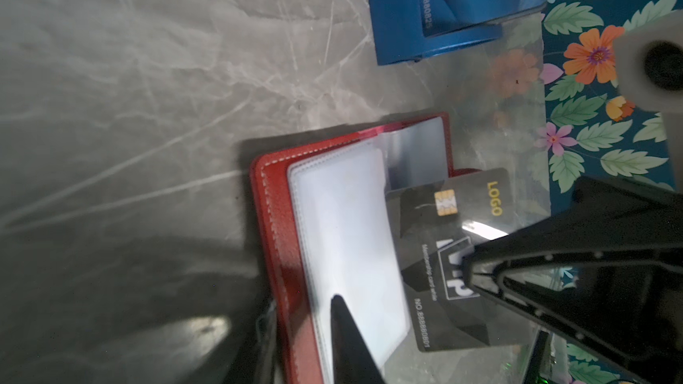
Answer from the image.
### If we only count the gripper's forward direction, how far is the grey VIP credit card at x=446, y=216 from the fingertips?
About 4.1 centimetres.

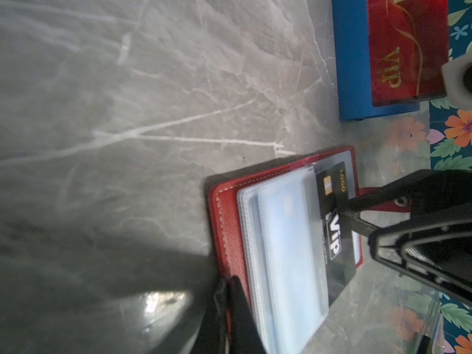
### If we only count the gripper's forward direction, how far is the red VIP card at x=407, y=5 from the fingertips?
About 13.2 centimetres.

